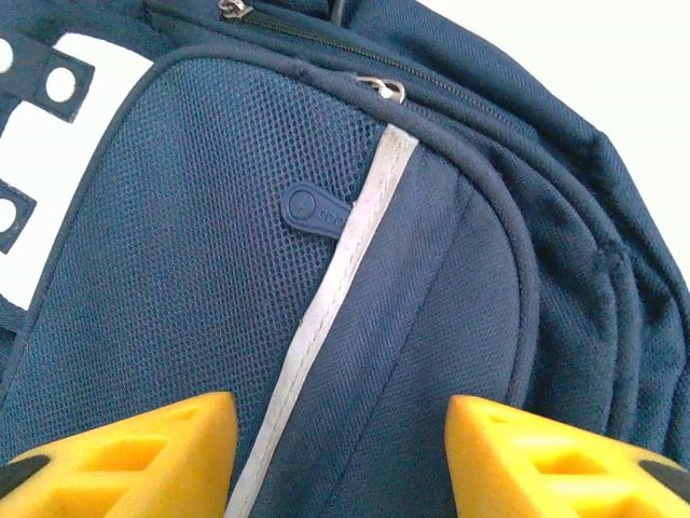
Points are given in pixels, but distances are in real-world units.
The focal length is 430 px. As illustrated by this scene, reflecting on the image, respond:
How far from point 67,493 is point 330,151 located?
93 mm

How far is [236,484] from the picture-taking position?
0.112 meters

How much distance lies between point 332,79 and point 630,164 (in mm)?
126

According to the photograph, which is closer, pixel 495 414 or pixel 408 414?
pixel 495 414

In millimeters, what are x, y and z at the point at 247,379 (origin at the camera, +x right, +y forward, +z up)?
(-25, 118, -32)

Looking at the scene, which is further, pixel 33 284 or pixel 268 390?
pixel 33 284

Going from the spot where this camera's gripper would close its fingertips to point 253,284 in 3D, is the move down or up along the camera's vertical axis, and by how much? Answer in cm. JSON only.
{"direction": "up", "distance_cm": 2.8}

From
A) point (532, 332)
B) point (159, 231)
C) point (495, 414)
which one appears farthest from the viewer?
point (159, 231)

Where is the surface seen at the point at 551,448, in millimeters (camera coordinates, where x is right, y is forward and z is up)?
(36, 72, -32)

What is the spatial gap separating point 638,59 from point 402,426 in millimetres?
175

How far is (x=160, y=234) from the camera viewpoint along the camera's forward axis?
0.445ft

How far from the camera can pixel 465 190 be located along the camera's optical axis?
4.28 inches

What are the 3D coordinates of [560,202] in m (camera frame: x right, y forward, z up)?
(0.058, 0.111, 0.016)

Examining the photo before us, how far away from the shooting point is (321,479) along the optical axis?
0.365 feet

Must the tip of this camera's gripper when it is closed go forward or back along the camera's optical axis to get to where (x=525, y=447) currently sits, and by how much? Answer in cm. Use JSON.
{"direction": "back", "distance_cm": 2.3}

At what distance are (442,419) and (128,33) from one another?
0.179m

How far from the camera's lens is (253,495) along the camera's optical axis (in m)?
0.110

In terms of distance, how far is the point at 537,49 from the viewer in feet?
0.606

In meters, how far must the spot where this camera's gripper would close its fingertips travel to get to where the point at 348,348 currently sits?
0.020

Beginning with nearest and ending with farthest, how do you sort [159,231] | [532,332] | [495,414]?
1. [495,414]
2. [532,332]
3. [159,231]

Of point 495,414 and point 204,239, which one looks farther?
point 204,239

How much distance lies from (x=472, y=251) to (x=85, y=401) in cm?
12.9

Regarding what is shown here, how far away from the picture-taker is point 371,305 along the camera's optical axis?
0.359 feet

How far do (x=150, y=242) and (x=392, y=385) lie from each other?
88mm

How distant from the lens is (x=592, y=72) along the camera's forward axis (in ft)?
0.577

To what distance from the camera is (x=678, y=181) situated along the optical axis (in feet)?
0.520

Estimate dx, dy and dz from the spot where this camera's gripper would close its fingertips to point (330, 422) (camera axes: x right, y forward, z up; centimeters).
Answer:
(-0.3, 1.6, -0.7)
